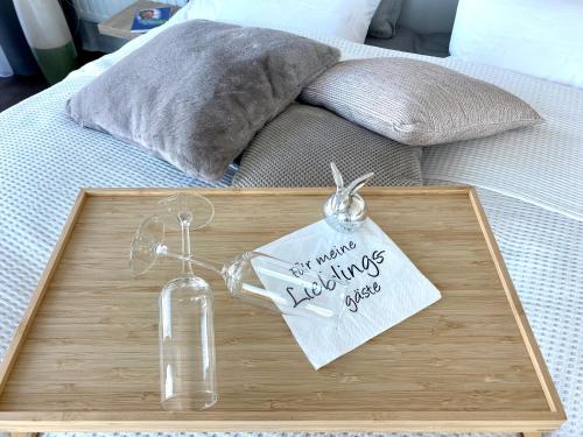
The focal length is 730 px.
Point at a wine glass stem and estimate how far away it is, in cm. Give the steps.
Location: (195, 261)
Edge pixels: (160, 251), (223, 269)
Size in pixels = sqrt((223 - 160)^2 + (269 - 251)^2) = 66 px
Real size ≈ 7.7 cm
Distance from the camera = focal length * real size / size in pixels = 730 * 7.7 / 66 = 85.2 cm
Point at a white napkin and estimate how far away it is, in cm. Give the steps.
Location: (366, 289)
Edge pixels: (257, 249), (420, 310)
Size in pixels = sqrt((420 - 257)^2 + (310 - 249)^2) = 174 px
Real size ≈ 20.3 cm
Distance from the camera = focal length * real size / size in pixels = 730 * 20.3 / 174 = 85.2 cm
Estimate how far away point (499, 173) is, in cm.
113.1
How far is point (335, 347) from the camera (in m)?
0.777
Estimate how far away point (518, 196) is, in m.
1.096
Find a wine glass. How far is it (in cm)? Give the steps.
Location: (251, 276)
Edge pixels: (132, 241), (342, 304)
Size in pixels = sqrt((342 - 132)^2 + (304 - 241)^2) = 219 px
Real size ≈ 24.7 cm
Distance from the camera = focal length * real size / size in pixels = 730 * 24.7 / 219 = 82.3 cm
